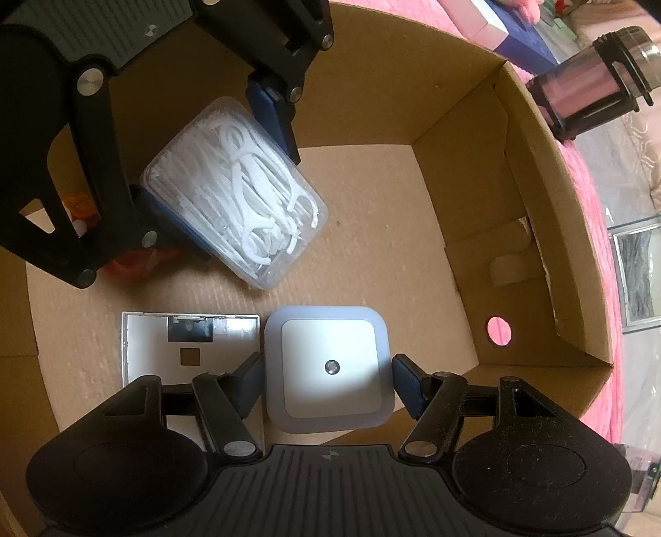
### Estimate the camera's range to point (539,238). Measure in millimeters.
137

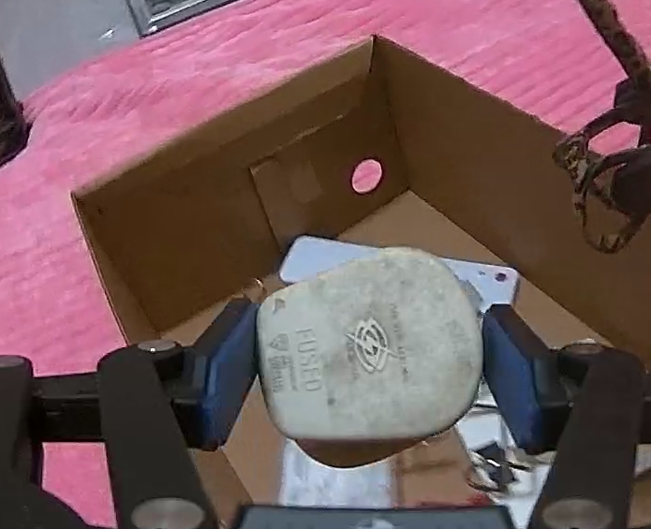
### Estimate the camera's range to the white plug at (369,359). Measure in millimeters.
150

